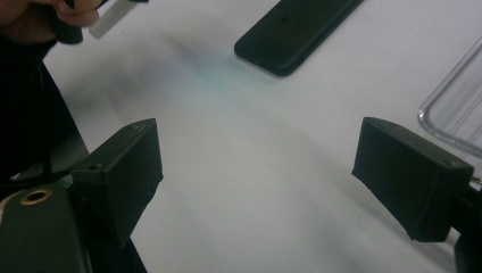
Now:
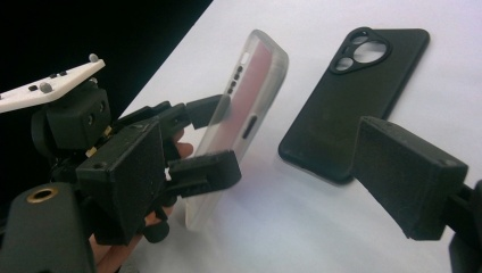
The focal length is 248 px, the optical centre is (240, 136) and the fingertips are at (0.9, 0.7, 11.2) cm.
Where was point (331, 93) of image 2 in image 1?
[293, 3]
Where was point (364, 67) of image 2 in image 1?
out of view
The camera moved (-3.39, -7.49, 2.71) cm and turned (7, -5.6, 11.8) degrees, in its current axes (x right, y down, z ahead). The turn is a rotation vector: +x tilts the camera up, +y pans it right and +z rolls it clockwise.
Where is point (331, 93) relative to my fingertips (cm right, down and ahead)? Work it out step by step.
Same point in image 1: (293, 3)
Lens distortion: small
Corrected for the turn = (293, 3) rotated by (-7, 5.6, -11.8) degrees = (290, 28)
Disparity in y = 28 - 93 = -65 px
Pixels from centre = 28 - 136 = -108 px
Depth = (focal length * move down - pixels from centre * move ahead) / disparity = (248 * (-7.49) - (-108) * 2.71) / (-65) = (-1857.52 - (-292.68)) / (-65) = -1564.84 / (-65) = 24.1 cm
Right of the camera = (x - centre x) * depth / focal length = (331 - 240) * 24.1 / 248 = 8.8 cm
Down from the camera = (y - centre y) * depth / focal length = (93 - 136) * 24.1 / 248 = -4.2 cm
Offset = (right, down, depth) - fingertips = (8.8, -4.2, 24.1) - (0.9, 0.7, 11.2) = (7.9, -4.9, 12.9) cm
Between the fingers? no
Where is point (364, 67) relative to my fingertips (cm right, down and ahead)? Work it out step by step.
Same point in image 1: out of view, so can't triangulate
Depth ≈ 23.4 cm
Right of the camera = (x - centre x) * depth / focal length = (364 - 240) * 23.4 / 248 = 11.7 cm
Down from the camera = (y - centre y) * depth / focal length = (67 - 136) * 23.4 / 248 = -6.5 cm
Offset = (right, down, depth) - fingertips = (11.7, -6.5, 23.4) - (0.9, 0.7, 11.2) = (10.8, -7.2, 12.2) cm
Between the fingers? no
